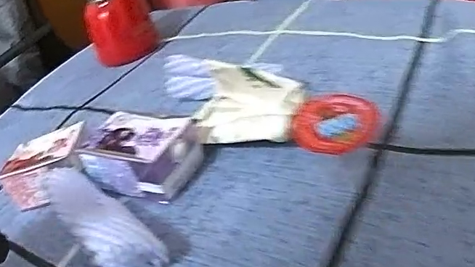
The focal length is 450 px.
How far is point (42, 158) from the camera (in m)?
0.31
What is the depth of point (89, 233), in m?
0.24
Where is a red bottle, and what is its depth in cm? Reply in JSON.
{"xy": [123, 33], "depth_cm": 49.6}
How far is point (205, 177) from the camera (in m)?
0.30
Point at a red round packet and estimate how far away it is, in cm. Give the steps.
Location: (333, 125)
Endpoints: (292, 124), (378, 124)
Apparent size = 378 - 292 = 86 px
Real size ≈ 4.8 cm
Depth = focal length × real size / apparent size = 450 × 4.8 / 86 = 25.1 cm
